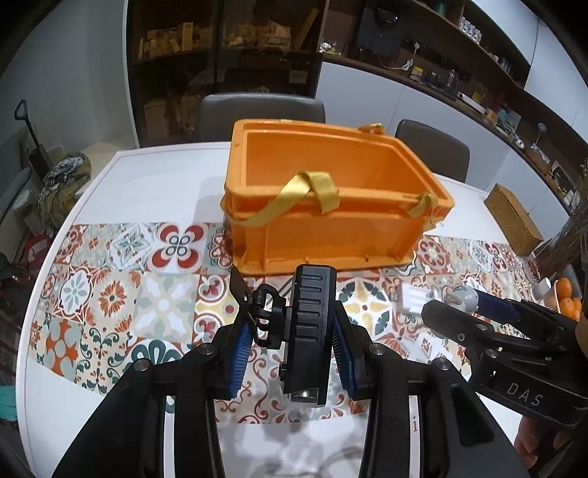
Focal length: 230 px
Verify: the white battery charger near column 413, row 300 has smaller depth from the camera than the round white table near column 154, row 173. yes
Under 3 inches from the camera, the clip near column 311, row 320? no
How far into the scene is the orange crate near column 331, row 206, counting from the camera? 8.4 inches
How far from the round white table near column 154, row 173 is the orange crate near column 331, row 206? 17.1 inches
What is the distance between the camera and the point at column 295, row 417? 8.0 inches
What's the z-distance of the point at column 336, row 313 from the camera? 4.1 inches
